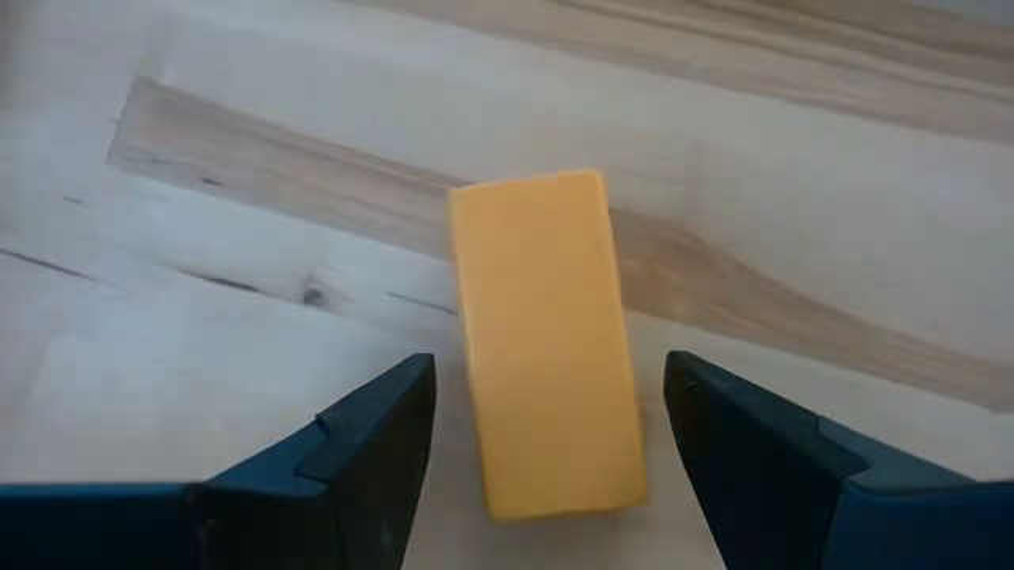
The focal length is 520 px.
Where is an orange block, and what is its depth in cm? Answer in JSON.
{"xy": [550, 379], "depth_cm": 9.2}
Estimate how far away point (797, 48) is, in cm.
12.4
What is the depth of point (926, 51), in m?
0.12
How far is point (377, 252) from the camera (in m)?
0.13
